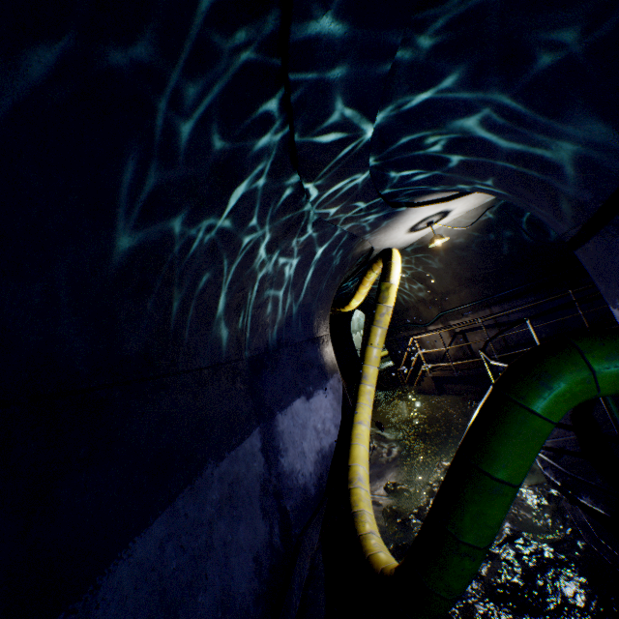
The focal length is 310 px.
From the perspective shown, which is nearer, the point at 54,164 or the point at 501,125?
the point at 54,164

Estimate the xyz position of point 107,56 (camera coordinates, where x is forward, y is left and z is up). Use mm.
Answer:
(1300, 847, 1062)

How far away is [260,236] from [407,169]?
2.04 metres

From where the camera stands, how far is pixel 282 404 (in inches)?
197

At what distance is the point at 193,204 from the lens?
2.46 m

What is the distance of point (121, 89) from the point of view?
144 centimetres

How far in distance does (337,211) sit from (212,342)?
2.54 meters

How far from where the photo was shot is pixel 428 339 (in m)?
11.8

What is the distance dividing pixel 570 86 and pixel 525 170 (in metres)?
0.88

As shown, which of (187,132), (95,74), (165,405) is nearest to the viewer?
(95,74)

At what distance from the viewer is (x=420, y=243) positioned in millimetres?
8695

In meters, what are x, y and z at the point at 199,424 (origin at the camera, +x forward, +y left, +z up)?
(3.02, 1.07, -1.12)

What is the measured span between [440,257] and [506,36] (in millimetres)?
7375

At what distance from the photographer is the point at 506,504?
2.02m

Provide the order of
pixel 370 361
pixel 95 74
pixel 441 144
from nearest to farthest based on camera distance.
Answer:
pixel 95 74 → pixel 441 144 → pixel 370 361

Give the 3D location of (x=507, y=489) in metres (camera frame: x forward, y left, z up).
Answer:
(2.00, -1.28, -1.16)

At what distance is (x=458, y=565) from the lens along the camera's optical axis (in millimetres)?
2123

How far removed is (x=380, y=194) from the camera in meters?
4.66

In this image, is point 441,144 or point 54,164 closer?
point 54,164

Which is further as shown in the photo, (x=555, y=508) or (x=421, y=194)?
(x=421, y=194)

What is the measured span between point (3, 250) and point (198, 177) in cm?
142

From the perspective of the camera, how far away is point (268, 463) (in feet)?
13.7

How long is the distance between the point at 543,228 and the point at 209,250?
840 centimetres
